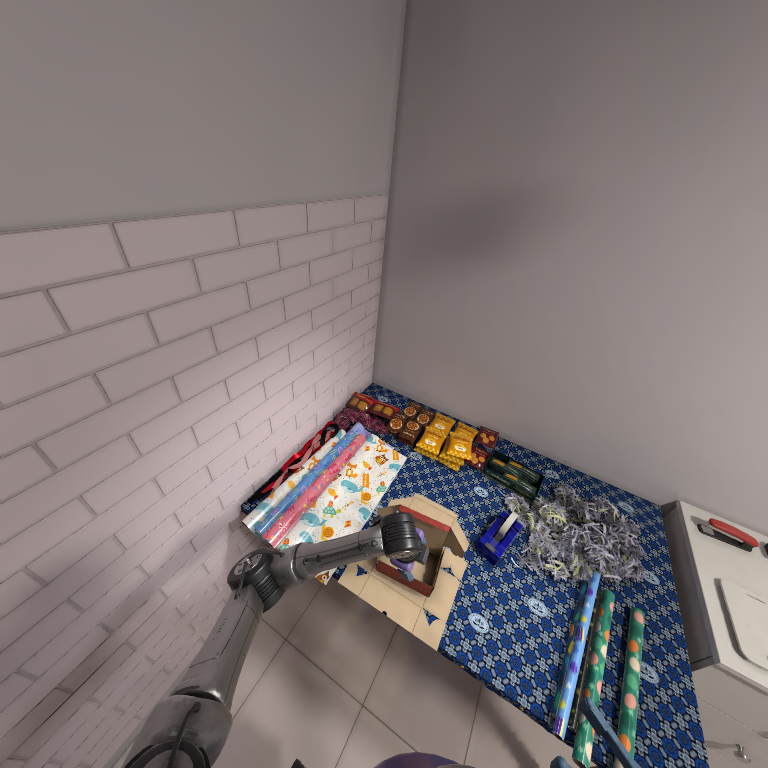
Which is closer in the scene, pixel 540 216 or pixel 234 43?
pixel 234 43

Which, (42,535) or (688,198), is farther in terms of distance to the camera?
(688,198)

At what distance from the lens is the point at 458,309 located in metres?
1.262

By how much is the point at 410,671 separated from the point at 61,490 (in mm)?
1460

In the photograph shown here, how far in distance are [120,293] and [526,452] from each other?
4.808ft

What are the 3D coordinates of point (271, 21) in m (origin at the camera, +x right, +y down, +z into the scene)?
(-0.217, -0.699, 0.600)

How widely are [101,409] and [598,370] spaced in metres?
1.409

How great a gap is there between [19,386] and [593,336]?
1.419 metres

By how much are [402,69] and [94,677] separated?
1.923 meters

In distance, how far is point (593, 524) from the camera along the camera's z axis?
1.048 metres

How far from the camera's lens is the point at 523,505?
114.6 centimetres

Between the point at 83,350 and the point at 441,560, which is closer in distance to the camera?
the point at 83,350

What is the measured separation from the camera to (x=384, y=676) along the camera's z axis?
130.8 centimetres

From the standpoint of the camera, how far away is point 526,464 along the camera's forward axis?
1.338 m

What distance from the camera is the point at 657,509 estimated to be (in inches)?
48.06

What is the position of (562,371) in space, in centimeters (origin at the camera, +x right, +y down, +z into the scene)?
(67.6, -4.7, 117.9)

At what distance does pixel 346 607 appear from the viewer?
1.489 m

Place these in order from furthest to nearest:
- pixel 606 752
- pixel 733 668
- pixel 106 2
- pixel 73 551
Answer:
pixel 733 668
pixel 606 752
pixel 73 551
pixel 106 2

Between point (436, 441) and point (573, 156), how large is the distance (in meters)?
1.041

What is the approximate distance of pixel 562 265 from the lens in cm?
101.4

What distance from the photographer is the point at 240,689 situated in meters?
1.237

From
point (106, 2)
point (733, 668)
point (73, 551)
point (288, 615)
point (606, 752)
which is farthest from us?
point (288, 615)

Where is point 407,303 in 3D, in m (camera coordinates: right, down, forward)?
(0.103, -0.353, 1.364)
